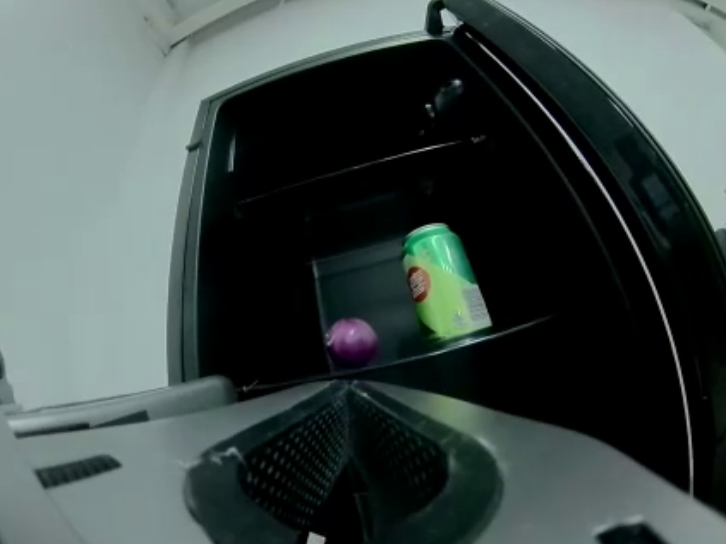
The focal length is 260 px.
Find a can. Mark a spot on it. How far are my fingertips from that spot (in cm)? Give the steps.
Where the fingertips would meet: at (333, 376), depth ≈ 10.7 cm
Can: at (452, 309), depth ≈ 21.2 cm
Forward = object depth - fingertip depth = 21.2 - 10.7 = 10.5 cm
Right of the fingertips ≈ 9.5 cm
Down from the fingertips ≈ -0.6 cm
Straight-line distance = √(forward² + right² + down²) = √(10.5² + 9.5² + (-0.6)²) = 14.2 cm
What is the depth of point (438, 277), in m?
0.23
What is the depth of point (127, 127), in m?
0.95
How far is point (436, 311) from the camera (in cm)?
22.0
